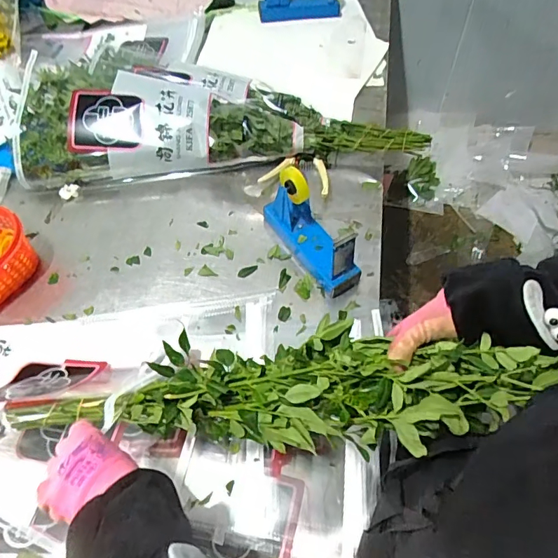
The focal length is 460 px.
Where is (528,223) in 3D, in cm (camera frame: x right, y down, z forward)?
(97.8, -21.6, 178.7)

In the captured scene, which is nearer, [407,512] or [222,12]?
[407,512]

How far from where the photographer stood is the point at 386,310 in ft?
5.103

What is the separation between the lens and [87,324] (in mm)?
732

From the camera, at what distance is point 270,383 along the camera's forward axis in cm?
50.4

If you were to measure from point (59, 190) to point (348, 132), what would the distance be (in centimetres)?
57.5

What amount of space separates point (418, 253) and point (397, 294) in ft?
0.579

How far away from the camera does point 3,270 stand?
723 millimetres

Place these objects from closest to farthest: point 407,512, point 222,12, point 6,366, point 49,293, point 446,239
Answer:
point 407,512 < point 6,366 < point 49,293 < point 222,12 < point 446,239

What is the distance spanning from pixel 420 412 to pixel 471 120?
5.893 ft

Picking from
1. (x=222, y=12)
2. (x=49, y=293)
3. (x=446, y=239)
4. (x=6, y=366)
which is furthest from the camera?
(x=446, y=239)

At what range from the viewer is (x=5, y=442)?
61.7 centimetres

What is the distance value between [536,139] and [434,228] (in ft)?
2.530

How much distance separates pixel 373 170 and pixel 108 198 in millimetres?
535

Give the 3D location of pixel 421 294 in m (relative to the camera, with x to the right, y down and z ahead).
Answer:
(0.545, 0.060, 1.744)

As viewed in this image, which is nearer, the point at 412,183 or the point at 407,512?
the point at 407,512

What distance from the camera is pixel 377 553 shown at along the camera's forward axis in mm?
459

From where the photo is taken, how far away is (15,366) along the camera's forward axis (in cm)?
69.0

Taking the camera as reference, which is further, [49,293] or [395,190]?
[395,190]

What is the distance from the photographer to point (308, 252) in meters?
0.773

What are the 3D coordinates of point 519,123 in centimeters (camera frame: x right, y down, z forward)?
(105.4, -68.5, 199.0)

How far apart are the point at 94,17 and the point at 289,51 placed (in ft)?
1.729

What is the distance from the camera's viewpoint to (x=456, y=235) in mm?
1754
